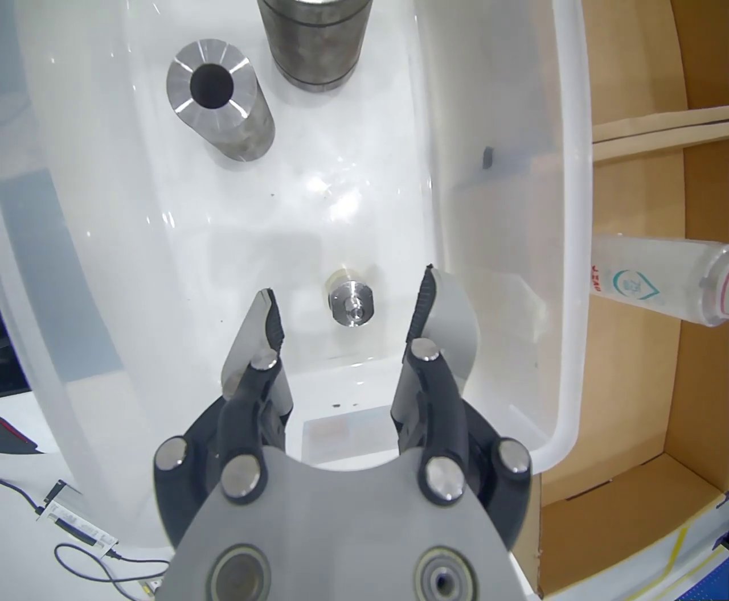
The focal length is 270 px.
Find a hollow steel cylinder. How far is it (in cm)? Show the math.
Location: (222, 103)
Edge pixels: (180, 118), (259, 86)
Apparent span = sqrt((259 - 180)^2 + (118 - 86)^2) = 85 px
Actual span: about 3.6 cm
Depth = focal length * actual span / apparent span = 270 * 3.6 / 85 = 11.4 cm
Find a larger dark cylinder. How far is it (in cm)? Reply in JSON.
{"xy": [316, 40], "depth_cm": 11.2}
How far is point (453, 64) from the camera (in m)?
0.138
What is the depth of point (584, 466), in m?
0.245
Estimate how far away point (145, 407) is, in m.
0.191
